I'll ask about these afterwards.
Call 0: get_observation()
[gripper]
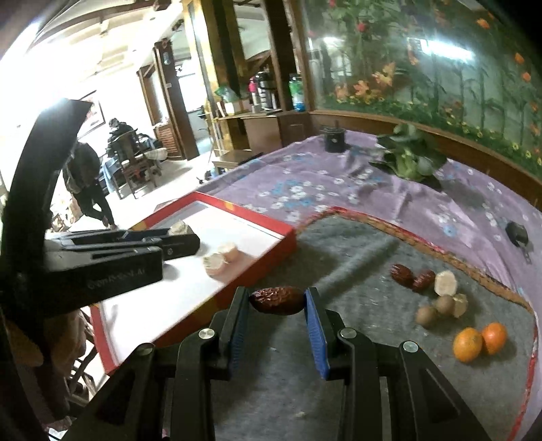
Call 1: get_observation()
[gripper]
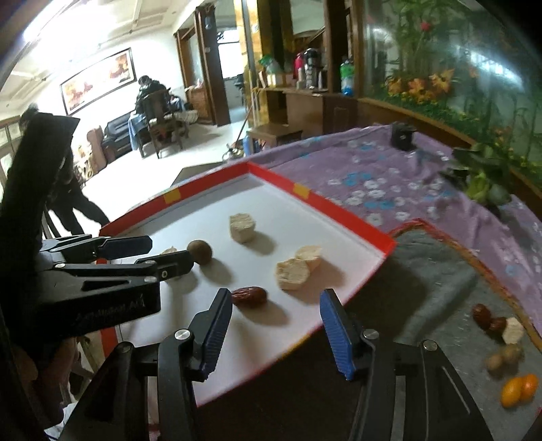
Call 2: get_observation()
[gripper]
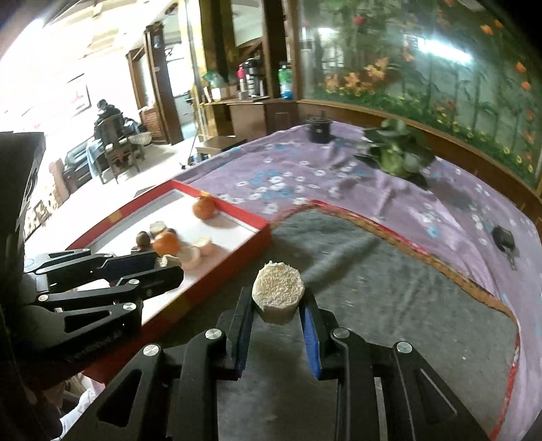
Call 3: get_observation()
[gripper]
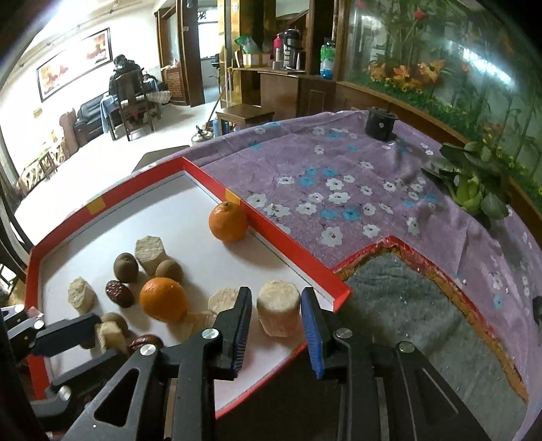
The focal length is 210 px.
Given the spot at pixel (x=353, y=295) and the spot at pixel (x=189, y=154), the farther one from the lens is the spot at pixel (x=189, y=154).
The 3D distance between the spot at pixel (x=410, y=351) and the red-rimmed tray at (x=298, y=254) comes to 10.6 centimeters.
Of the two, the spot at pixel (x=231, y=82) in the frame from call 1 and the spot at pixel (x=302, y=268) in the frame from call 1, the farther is the spot at pixel (x=231, y=82) in the frame from call 1.
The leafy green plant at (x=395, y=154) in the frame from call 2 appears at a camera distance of 33.0 centimeters.
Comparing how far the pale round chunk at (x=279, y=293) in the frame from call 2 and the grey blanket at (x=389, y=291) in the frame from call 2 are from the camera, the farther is the grey blanket.
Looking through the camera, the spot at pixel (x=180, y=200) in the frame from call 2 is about 34.7 centimeters away.
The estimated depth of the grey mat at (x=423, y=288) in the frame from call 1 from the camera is 16.8 centimeters.
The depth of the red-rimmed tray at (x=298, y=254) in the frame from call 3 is 15.6 centimeters.
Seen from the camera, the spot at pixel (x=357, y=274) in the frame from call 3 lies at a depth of 16.8 centimeters.
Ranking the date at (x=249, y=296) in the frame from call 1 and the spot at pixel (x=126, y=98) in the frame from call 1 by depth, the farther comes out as the spot at pixel (x=126, y=98) in the frame from call 1.
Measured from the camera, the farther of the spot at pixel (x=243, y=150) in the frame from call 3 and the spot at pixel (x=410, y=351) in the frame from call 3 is the spot at pixel (x=243, y=150) in the frame from call 3.
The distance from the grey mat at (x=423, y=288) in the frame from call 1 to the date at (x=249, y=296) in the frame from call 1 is 17.1 centimeters.
